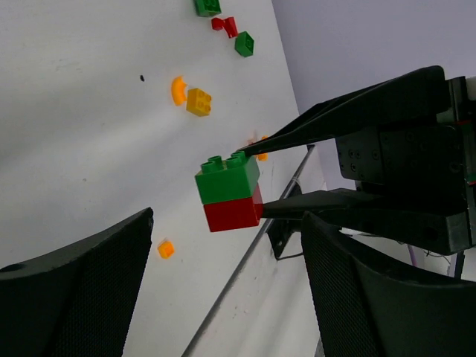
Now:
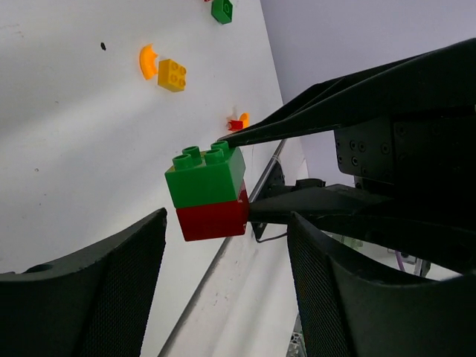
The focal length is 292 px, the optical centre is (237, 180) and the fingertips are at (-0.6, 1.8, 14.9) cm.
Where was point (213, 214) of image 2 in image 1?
[231, 208]
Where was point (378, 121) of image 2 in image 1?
[367, 132]
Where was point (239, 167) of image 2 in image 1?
[254, 172]
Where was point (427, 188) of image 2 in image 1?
[407, 188]
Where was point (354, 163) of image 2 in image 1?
[353, 169]
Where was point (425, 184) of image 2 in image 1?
[405, 185]
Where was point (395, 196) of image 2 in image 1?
[385, 194]
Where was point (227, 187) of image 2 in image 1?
[243, 186]
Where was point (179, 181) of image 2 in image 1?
[206, 182]
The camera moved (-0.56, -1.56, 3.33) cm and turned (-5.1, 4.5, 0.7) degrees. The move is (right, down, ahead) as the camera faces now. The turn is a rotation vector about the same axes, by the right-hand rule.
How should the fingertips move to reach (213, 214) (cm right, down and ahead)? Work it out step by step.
Match in image 1: (231, 208)
Lens distortion: small
With the camera's turn undone = (231, 208) rotated by (5.1, -4.5, -0.7) degrees = (208, 182)
Parallax in y = 182 - 214 = -32 px
Pixels from centre = 182 - 180 = 2 px
Depth = (focal length · move down - pixels from centre · move ahead) / parallax = (292 · (-1.56) - 2 · 3.33) / (-32) = (-455.52 - 6.66) / (-32) = -462.18 / (-32) = 14.4 cm
Right of the camera = (x - centre x) · depth / focal length = (213 - 237) · 14.4 / 292 = -1.2 cm
Down from the camera = (y - centre y) · depth / focal length = (214 - 180) · 14.4 / 292 = 1.7 cm
Offset = (right, down, depth) - fingertips = (-1.2, 1.7, 14.4) - (-0.6, 1.8, 14.9) = (-0.6, -0.1, -0.5) cm
Between the fingers? yes
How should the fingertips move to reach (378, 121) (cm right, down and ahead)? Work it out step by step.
Match in image 1: (367, 132)
Lens distortion: small
With the camera's turn undone = (367, 132) rotated by (5.1, -4.5, -0.7) degrees = (342, 105)
Parallax in x = 342 - 378 = -36 px
Pixels from centre = 342 - 237 = 105 px
Depth = (focal length · move right - pixels from centre · move ahead) / parallax = (292 · (-0.56) - 105 · 3.33) / (-36) = (-163.52 - 349.65) / (-36) = -513.17 / (-36) = 14.3 cm
Right of the camera = (x - centre x) · depth / focal length = (378 - 237) · 14.3 / 292 = 6.9 cm
Down from the camera = (y - centre y) · depth / focal length = (121 - 180) · 14.3 / 292 = -2.9 cm
Offset = (right, down, depth) - fingertips = (6.9, -2.9, 14.3) - (-0.6, 1.8, 14.9) = (7.5, -4.7, -0.6) cm
Between the fingers? no
